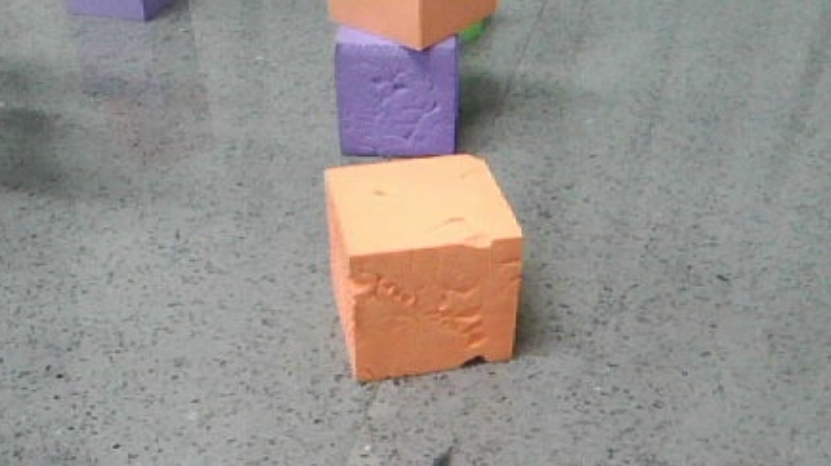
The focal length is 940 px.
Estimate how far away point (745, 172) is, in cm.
47.0
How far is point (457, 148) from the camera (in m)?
0.493
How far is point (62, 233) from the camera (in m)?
0.438
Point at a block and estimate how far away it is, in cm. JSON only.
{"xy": [426, 235], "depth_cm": 32.8}
